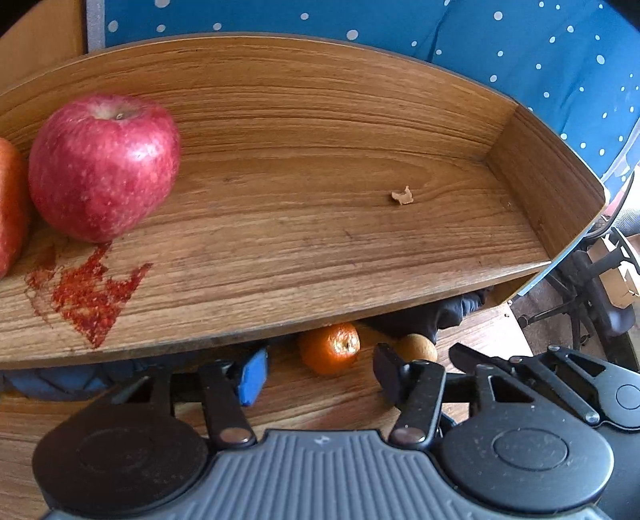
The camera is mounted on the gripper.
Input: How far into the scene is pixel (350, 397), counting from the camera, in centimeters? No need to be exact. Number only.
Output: 16
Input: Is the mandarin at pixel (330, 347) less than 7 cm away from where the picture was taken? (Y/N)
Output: N
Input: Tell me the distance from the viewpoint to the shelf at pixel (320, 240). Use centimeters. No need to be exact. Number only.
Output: 13
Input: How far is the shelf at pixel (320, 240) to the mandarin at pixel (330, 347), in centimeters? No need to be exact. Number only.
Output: 6
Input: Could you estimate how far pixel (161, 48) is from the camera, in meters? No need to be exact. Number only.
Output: 0.09
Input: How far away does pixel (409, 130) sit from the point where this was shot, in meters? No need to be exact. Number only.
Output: 0.17
